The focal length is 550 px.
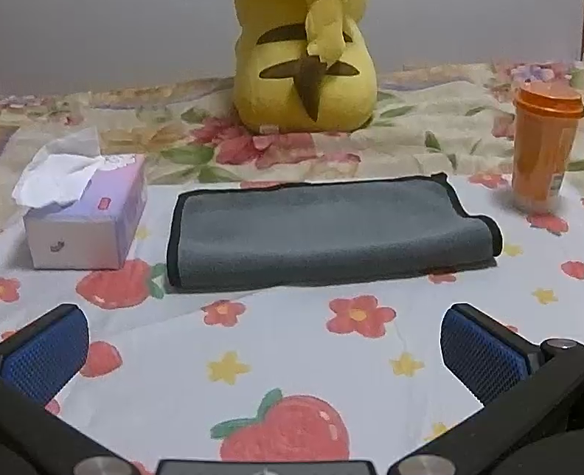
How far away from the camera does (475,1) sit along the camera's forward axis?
1767mm

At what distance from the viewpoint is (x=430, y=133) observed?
84.5 centimetres

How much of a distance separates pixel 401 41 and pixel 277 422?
5.694ft

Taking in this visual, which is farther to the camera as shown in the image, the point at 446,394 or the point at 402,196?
the point at 402,196

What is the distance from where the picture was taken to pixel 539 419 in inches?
2.91

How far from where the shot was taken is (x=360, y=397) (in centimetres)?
35.2

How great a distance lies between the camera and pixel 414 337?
40.4 cm

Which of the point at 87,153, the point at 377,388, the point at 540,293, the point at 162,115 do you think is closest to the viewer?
the point at 377,388

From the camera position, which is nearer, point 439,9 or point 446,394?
point 446,394

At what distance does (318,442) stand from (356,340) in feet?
0.340

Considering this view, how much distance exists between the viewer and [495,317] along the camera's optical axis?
0.423 meters

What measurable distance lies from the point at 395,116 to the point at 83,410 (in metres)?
0.741

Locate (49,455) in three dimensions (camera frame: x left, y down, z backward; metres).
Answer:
(0.032, 0.030, -0.064)

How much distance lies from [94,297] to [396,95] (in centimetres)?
74.5

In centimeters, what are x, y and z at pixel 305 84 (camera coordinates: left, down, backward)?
(-2.1, -22.5, -78.9)

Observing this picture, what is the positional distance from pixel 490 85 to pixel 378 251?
0.757 metres

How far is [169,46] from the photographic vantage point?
5.691 ft

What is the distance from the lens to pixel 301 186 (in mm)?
623

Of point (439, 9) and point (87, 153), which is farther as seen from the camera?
point (439, 9)

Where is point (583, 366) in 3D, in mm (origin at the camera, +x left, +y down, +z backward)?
(-53, 24, -88)

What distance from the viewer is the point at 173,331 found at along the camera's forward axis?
1.346ft

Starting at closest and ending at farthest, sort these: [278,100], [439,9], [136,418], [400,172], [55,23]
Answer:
[136,418] < [400,172] < [278,100] < [55,23] < [439,9]

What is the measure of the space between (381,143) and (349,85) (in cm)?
10.7
